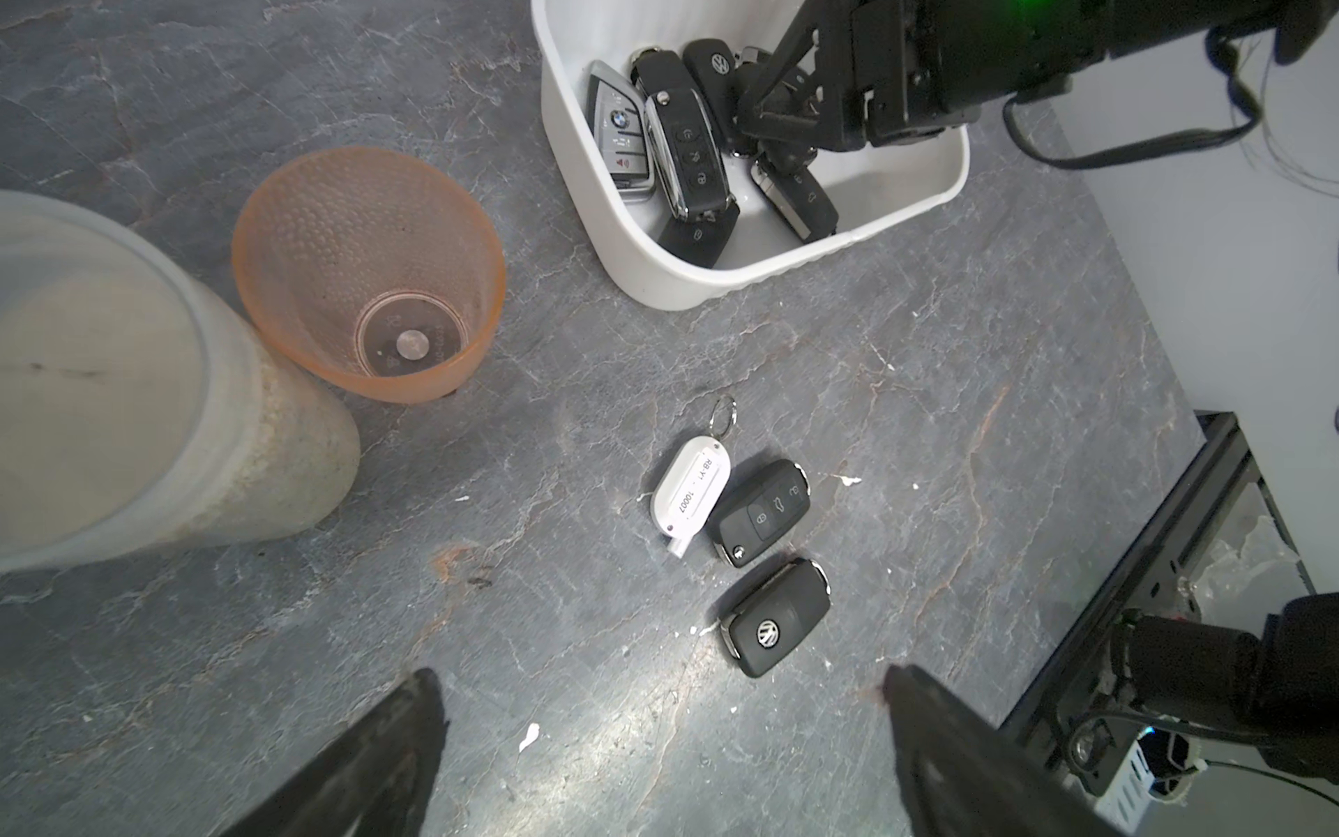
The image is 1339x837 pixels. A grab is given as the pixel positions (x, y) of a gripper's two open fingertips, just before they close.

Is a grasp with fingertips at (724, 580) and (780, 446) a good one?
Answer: Yes

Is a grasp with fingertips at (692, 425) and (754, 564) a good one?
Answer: Yes

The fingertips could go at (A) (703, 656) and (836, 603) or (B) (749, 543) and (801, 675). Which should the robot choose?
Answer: A

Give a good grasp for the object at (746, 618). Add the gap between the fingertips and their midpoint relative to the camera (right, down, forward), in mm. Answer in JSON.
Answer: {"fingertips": [[712, 663], [823, 554]], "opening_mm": 89, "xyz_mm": [60, 94, 260]}

